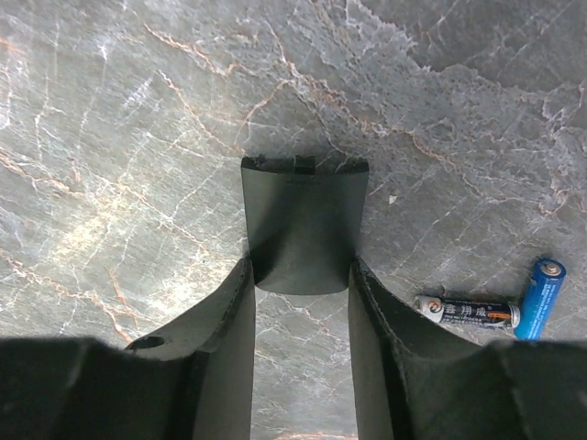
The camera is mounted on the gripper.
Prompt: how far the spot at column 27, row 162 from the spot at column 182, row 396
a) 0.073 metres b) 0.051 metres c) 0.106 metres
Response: c) 0.106 metres

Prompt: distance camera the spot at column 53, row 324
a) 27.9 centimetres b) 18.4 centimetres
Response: b) 18.4 centimetres

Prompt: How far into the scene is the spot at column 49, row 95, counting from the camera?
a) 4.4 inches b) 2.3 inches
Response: a) 4.4 inches

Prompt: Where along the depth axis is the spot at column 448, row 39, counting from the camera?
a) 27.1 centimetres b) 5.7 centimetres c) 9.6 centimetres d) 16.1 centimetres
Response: c) 9.6 centimetres

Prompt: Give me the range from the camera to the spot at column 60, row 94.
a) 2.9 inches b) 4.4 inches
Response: b) 4.4 inches

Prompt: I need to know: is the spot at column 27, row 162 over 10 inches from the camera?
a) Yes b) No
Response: b) No

